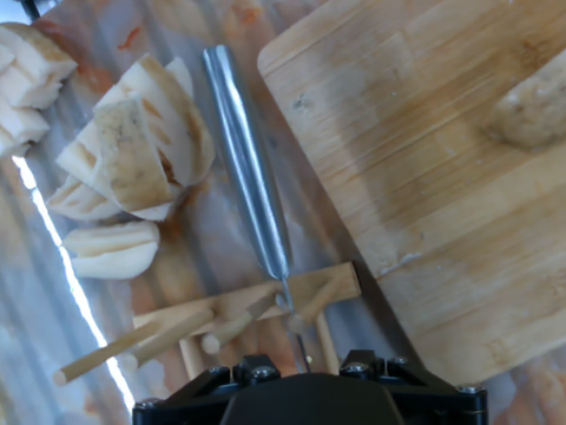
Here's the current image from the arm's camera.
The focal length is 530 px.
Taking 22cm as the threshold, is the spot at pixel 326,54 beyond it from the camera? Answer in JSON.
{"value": true}
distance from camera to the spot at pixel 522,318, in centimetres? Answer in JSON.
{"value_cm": 29.4}
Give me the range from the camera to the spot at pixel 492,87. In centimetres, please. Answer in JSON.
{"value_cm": 29.3}
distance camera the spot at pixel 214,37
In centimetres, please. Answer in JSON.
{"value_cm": 36.1}
